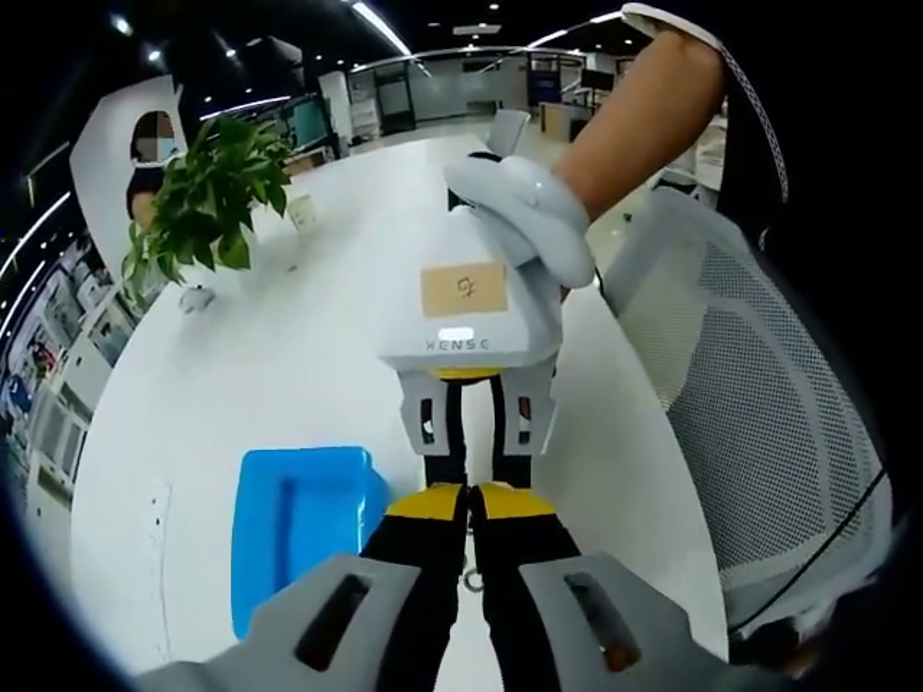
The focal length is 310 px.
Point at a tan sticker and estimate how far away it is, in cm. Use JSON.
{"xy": [459, 289], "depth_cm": 8.9}
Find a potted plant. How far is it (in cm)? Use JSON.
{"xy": [248, 183], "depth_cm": 34.0}
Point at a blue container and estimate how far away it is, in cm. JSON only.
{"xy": [312, 505], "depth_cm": 21.2}
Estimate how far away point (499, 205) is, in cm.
8.6
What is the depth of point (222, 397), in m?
0.30
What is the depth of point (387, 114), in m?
4.63
